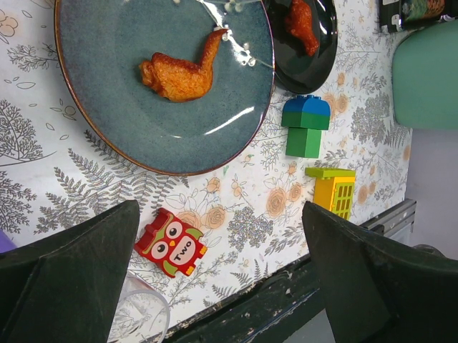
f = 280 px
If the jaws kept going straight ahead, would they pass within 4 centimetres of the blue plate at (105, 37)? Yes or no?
No
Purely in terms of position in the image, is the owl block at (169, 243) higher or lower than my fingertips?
Lower
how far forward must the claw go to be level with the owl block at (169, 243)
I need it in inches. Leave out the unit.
1.6
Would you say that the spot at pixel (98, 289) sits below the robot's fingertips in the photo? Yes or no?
Yes
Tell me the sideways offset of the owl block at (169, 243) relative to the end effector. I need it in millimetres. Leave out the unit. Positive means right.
-52
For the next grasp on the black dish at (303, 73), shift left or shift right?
right
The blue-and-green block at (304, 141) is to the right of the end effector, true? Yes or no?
Yes
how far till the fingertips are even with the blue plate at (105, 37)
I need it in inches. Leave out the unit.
5.3
